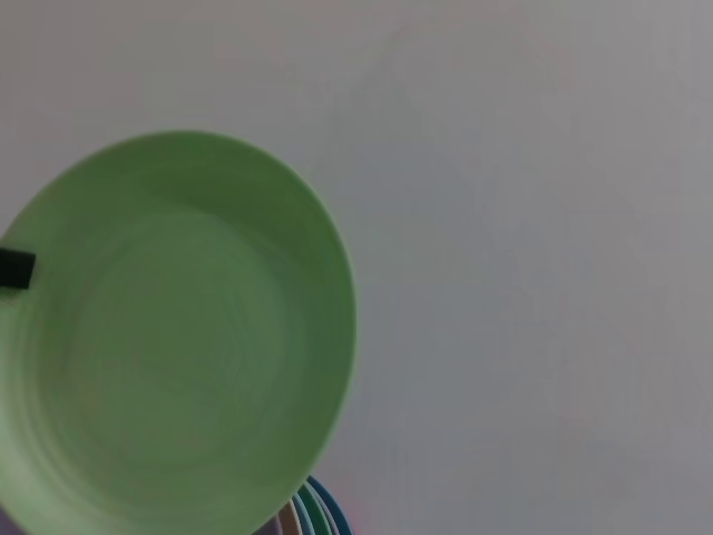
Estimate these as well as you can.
Measured from the camera, the closer of point (545, 297) and point (136, 19) is point (545, 297).
Between point (692, 440) and point (331, 191), the one that lies farther from the camera is point (331, 191).
Point (446, 314) lies at roughly 58.8 cm from the camera.
